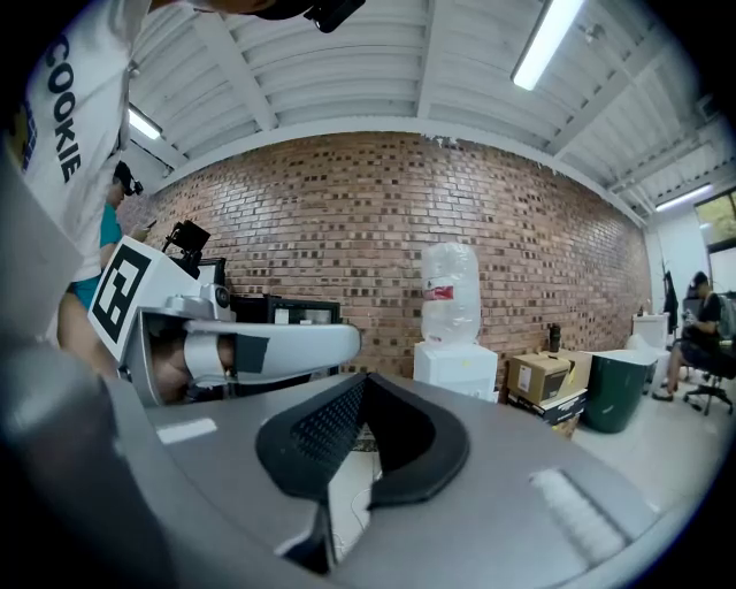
Query: Which has more distance from the camera: the dispenser seen at x=455, y=366 or point x=328, y=213?
Result: Point x=328, y=213.
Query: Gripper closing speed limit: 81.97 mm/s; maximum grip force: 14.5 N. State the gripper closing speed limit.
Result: 81.97 mm/s
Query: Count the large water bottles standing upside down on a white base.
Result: One bottle
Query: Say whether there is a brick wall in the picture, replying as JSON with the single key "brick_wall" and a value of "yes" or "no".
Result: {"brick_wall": "yes"}
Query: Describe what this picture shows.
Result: A fisheye view past a grey gripper with black pads shows an indoor workspace with a brick wall, a water cooler, cardboard boxes, a green bin and several people.
